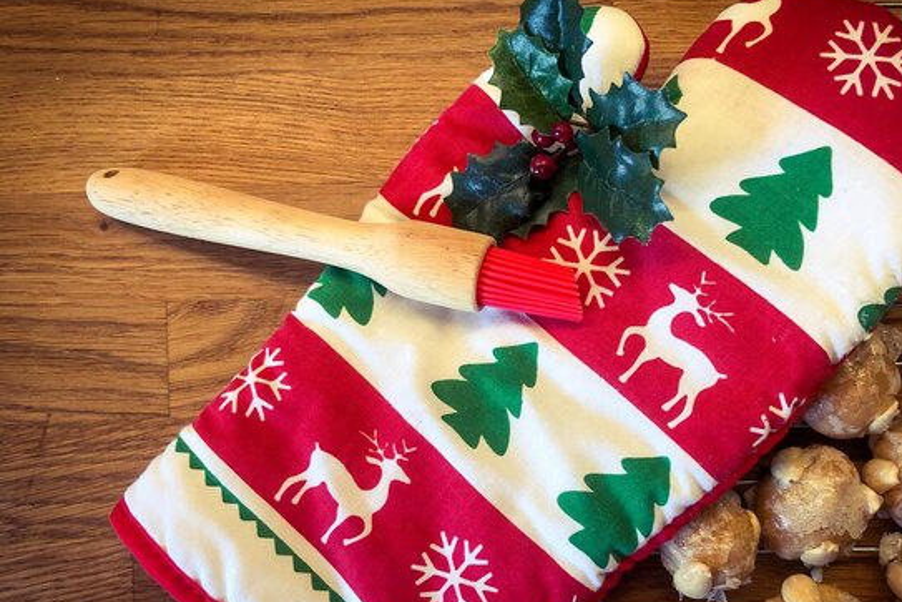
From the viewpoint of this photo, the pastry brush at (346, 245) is 51.6 cm away.
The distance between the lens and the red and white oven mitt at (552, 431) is 51.2 cm.
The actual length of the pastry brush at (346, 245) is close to 17.3 cm.
